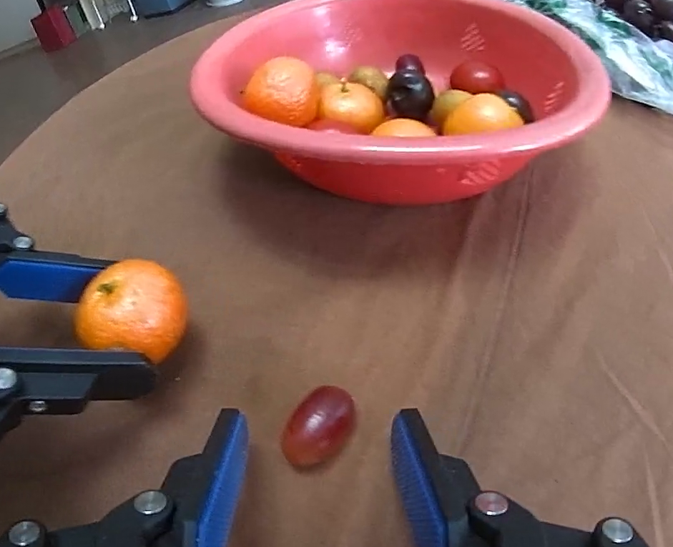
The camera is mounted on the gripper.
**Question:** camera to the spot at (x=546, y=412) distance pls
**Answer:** 0.128 m.

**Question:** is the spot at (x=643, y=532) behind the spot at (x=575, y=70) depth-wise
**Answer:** No.

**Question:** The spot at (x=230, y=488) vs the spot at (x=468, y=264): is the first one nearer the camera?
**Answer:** Yes.

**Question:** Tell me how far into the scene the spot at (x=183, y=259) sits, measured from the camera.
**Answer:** 0.188 m.

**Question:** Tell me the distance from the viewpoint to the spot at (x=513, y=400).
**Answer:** 0.132 m.

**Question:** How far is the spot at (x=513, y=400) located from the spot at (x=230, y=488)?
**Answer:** 0.093 m.

